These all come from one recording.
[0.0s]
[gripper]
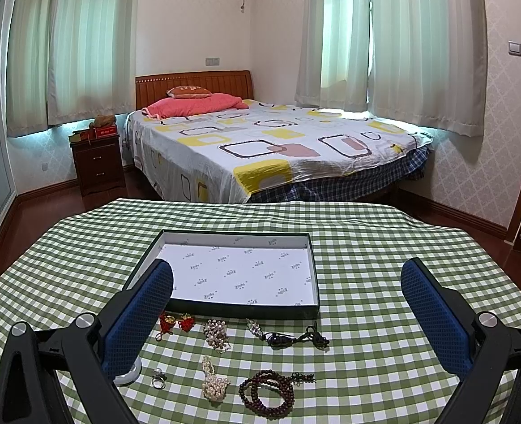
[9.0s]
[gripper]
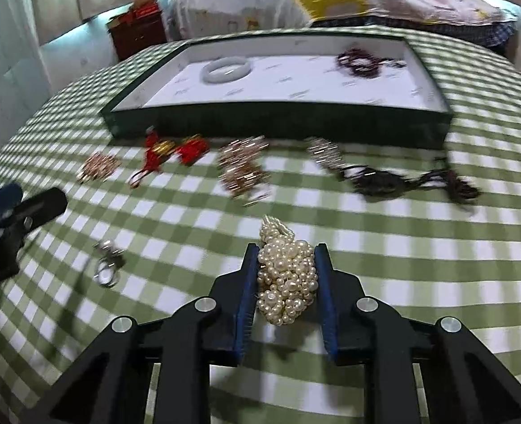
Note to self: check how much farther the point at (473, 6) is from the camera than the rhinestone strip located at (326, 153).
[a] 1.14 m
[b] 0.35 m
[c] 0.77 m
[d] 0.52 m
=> d
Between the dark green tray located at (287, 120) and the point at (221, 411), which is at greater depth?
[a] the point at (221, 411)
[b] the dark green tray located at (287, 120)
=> b
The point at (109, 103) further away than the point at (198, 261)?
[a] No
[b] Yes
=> b
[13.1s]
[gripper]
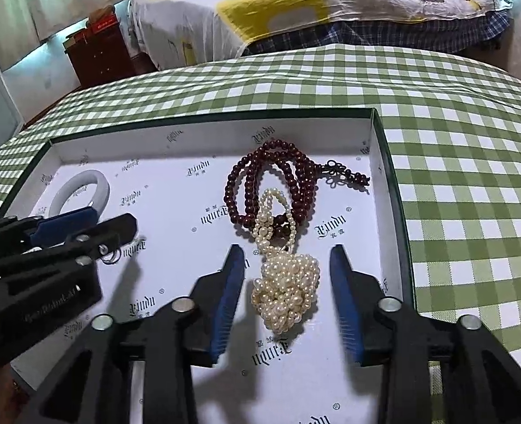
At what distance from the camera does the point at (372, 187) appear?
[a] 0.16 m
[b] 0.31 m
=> a
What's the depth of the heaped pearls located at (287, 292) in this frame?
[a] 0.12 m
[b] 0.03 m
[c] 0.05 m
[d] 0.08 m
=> a
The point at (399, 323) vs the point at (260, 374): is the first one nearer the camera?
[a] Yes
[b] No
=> a
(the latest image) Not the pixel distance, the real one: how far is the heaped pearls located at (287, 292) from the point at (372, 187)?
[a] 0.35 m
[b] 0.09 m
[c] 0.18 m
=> b
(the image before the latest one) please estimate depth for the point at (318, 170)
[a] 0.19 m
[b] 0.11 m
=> a
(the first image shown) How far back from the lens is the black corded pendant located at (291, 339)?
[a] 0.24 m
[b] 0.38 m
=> b
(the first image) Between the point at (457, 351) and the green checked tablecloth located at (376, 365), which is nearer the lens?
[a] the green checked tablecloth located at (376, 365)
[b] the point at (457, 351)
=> b
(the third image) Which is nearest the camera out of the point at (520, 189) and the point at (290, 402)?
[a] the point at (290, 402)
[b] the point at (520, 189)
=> a
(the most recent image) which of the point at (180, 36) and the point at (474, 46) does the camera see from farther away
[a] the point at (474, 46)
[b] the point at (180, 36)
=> a
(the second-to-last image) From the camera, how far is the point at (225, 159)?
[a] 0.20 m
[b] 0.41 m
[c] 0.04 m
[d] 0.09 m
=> a
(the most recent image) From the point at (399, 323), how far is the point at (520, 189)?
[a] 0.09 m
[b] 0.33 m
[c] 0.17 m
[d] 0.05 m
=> c
